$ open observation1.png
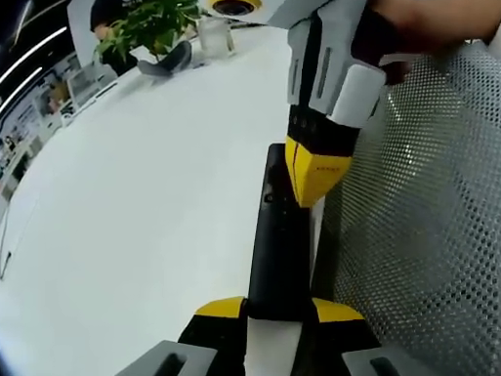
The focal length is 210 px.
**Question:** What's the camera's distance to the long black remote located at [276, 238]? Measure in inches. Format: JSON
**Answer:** {"answer_in": 5}

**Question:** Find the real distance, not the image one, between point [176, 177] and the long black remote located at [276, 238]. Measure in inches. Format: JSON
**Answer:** {"answer_in": 5}

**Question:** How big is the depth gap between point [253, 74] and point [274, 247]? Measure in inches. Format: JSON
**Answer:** {"answer_in": 10}

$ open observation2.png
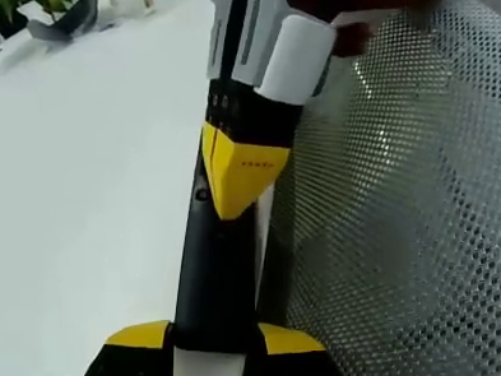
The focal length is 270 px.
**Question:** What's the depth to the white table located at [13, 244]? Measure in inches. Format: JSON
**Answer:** {"answer_in": 5}

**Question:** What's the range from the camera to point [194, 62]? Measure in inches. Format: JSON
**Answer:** {"answer_in": 12}

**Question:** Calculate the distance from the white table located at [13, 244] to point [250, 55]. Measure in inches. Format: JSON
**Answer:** {"answer_in": 8}

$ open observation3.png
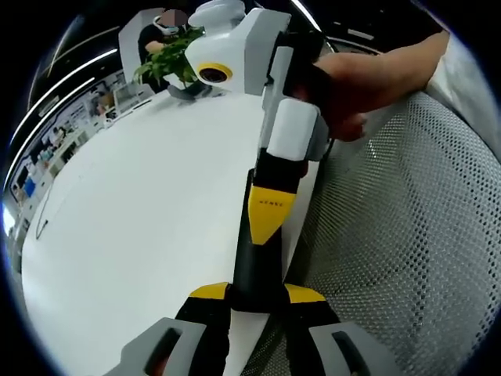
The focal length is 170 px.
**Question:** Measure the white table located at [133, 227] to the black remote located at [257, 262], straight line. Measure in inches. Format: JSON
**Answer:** {"answer_in": 7}

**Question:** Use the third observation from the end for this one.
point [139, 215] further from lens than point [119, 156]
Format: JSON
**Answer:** {"answer": false}

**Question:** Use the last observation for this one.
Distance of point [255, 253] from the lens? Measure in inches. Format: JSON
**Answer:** {"answer_in": 5}

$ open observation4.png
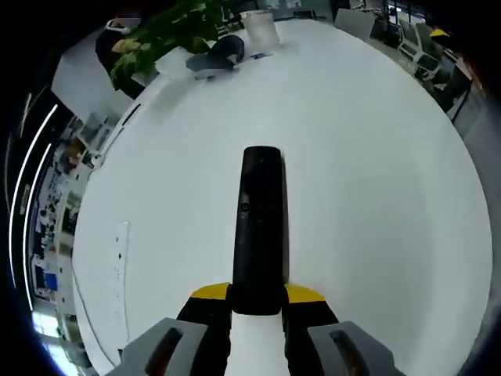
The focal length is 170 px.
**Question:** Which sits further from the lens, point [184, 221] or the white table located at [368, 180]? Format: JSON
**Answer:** {"answer": "point [184, 221]"}

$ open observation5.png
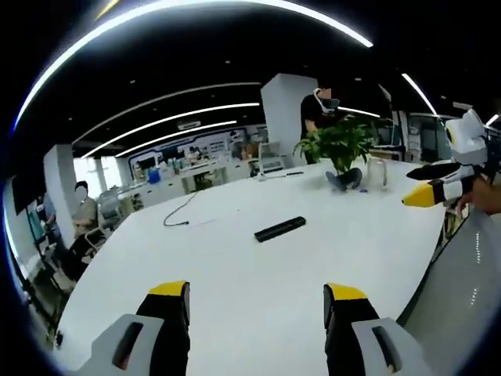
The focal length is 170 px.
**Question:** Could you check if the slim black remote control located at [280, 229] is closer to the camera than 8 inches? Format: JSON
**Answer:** {"answer": false}

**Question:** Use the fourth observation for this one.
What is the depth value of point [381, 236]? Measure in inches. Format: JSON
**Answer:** {"answer_in": 5}

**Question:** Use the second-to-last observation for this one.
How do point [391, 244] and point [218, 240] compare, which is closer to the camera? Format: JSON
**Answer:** {"answer": "point [391, 244]"}

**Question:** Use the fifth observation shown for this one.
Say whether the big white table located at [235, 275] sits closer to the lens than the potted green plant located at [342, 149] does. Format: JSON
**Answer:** {"answer": true}

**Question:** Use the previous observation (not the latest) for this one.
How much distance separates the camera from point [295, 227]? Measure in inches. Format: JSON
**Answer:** {"answer_in": 6}

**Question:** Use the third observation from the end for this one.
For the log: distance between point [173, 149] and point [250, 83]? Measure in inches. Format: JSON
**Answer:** {"answer_in": 9}

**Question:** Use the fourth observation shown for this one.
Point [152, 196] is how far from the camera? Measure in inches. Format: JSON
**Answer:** {"answer_in": 9}

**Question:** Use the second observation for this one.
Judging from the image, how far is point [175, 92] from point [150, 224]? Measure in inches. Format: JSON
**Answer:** {"answer_in": 6}

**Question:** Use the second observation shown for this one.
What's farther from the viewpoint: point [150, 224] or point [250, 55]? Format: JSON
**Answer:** {"answer": "point [150, 224]"}

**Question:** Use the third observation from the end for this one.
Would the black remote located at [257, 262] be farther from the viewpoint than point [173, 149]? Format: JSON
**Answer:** {"answer": false}

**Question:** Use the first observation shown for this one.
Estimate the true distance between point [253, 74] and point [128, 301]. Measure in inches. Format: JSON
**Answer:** {"answer_in": 17}

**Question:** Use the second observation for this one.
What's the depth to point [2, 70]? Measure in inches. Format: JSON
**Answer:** {"answer_in": 15}

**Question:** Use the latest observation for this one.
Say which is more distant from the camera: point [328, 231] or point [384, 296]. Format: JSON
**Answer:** {"answer": "point [328, 231]"}

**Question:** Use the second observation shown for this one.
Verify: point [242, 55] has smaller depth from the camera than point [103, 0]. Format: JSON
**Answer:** {"answer": true}

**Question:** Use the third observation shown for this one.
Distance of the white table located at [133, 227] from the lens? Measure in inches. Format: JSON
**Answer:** {"answer_in": 7}

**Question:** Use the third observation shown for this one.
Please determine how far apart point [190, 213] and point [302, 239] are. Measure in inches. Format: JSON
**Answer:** {"answer_in": 5}

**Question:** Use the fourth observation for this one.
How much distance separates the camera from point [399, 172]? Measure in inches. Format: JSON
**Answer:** {"answer_in": 5}

